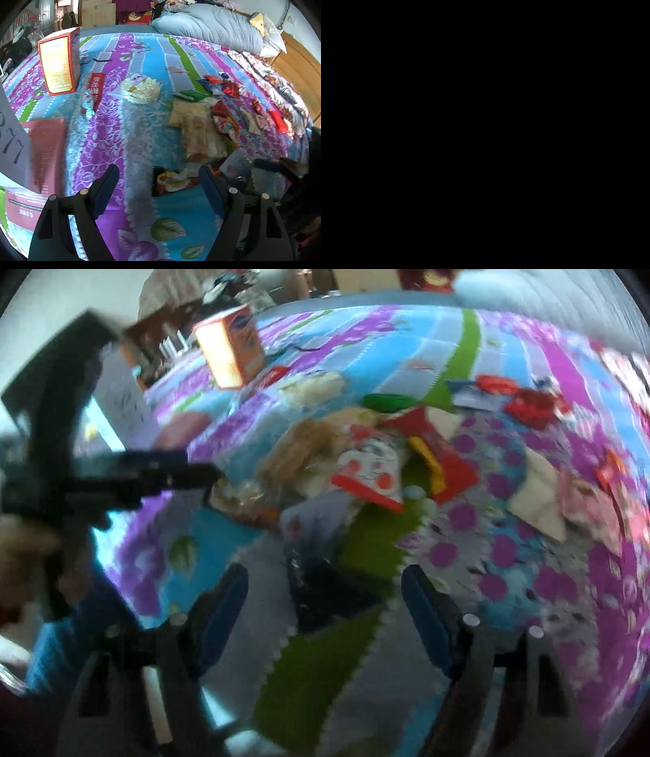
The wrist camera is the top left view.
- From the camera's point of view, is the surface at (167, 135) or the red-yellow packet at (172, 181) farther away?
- The surface at (167, 135).
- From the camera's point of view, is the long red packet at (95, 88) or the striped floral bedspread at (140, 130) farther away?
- The long red packet.
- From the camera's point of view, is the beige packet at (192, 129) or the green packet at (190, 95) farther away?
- The green packet.
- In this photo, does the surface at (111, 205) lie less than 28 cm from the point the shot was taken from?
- Yes.
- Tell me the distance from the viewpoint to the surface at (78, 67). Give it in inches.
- About 8.5 in.
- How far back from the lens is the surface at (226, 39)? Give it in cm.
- About 56.9 cm.
